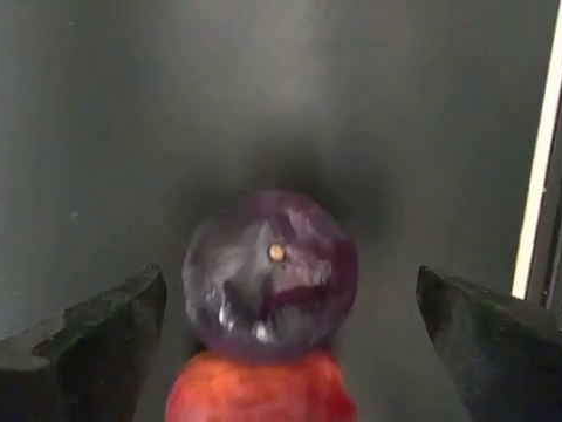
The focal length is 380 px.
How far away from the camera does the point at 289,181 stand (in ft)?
0.589

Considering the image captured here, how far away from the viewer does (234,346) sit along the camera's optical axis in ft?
0.436

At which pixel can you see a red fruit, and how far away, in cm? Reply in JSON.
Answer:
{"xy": [256, 393], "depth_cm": 13.5}

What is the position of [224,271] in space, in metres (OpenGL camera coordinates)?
(-0.020, -0.021, -0.133)

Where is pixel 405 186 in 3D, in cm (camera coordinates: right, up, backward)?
(5.9, 1.1, -18.3)

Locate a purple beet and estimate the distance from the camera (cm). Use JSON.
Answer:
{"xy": [271, 276], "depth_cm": 13.5}

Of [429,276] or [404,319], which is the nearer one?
[429,276]

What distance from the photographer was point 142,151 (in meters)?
0.174

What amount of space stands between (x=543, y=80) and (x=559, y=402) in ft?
0.535

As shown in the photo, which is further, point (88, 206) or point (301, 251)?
point (88, 206)

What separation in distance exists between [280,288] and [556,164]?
0.485ft

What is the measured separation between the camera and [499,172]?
18.4cm

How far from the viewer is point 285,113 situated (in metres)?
0.175

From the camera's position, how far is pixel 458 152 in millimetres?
182

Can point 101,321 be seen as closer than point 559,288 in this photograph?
Yes

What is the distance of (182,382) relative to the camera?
0.144 meters

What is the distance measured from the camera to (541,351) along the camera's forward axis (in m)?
0.067

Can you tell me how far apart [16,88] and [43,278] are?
9.1 cm

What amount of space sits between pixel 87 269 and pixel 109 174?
0.049 meters
